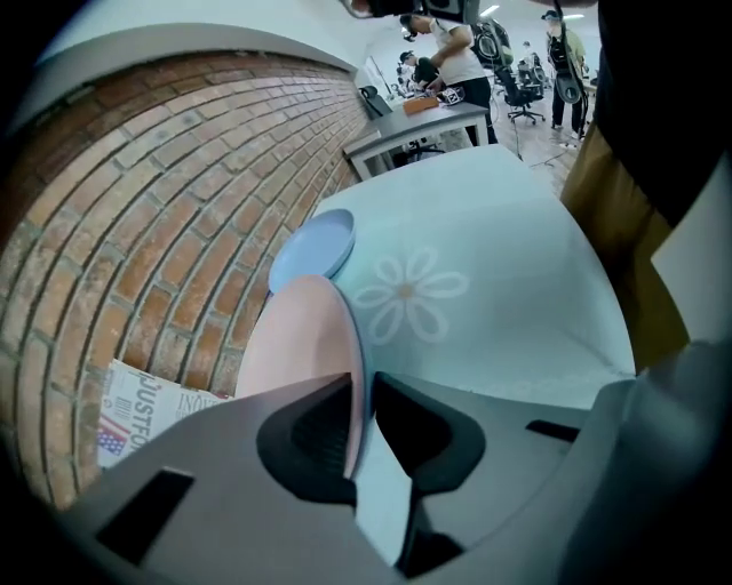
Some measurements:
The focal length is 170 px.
**Question:** Distance from camera to pixel 336,154: does it exceed 70 inches? True or false?
**Answer:** False

**Question:** Of the two, pixel 407,283 and pixel 395,216, which is closest to the camera?
**Answer:** Pixel 407,283

**Question:** How far away from the viewer does pixel 219,303 sit? A rough figure will do. Say it as you would aloud.
**Answer:** Twelve inches

**Question:** distance from pixel 219,303 to pixel 336,154? A rough figure will do. Say it as you would aloud.
**Answer:** Thirty-seven inches

**Question:** Quick sanity check: pixel 270,181 more than 28 inches out from the camera? True or false?
**Answer:** False

**Question:** distance from camera to pixel 477,197? A rough figure will do. Say it as you would aloud.
**Answer:** Eleven inches

**Question:** Find the depth of pixel 494,282. A rough figure will do. Say it as you would aloud.
**Answer:** Seven inches

